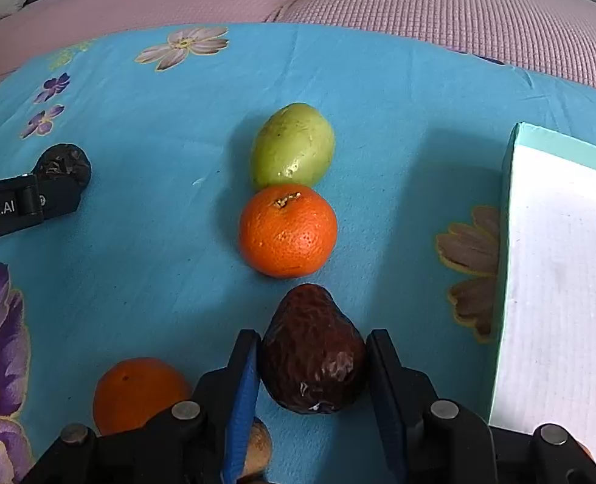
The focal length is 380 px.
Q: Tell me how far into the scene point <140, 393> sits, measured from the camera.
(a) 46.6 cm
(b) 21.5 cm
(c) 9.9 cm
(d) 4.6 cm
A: c
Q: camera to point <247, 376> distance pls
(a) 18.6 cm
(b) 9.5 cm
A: b
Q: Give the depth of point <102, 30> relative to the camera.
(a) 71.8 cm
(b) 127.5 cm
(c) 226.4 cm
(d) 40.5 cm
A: d
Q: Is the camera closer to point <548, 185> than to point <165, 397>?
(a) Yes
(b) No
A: b
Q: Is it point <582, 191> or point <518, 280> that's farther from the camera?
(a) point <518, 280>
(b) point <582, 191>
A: b
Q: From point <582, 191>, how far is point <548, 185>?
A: 2.2 cm
